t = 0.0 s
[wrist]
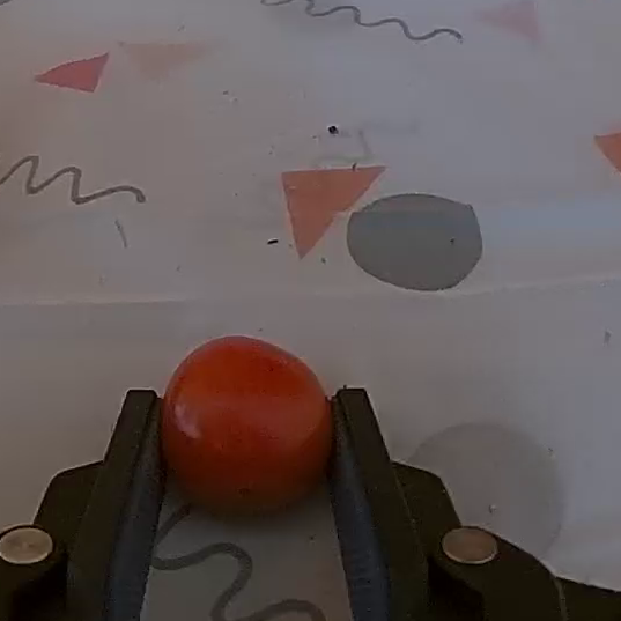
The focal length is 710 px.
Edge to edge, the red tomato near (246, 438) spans 3 cm.
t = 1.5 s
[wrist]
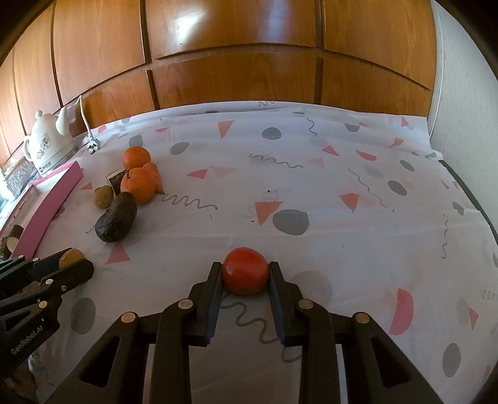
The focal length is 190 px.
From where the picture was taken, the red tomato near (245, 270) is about 10 cm away.
